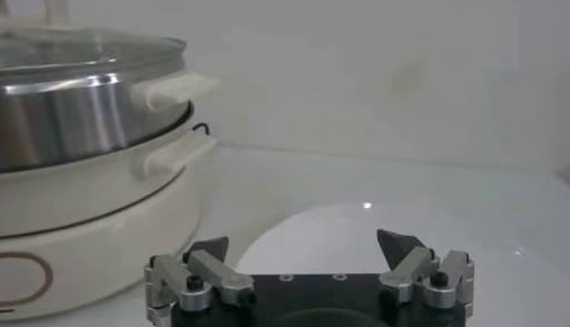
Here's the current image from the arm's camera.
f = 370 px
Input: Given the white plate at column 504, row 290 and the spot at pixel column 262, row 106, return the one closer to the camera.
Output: white plate at column 504, row 290
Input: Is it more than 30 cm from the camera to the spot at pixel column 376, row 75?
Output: yes
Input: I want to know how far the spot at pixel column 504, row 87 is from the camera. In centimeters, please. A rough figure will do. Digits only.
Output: 57
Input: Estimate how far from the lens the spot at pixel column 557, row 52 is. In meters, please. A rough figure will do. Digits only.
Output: 0.53
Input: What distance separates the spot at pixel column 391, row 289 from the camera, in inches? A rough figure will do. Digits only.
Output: 6
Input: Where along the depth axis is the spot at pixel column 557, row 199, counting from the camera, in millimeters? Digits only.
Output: 535
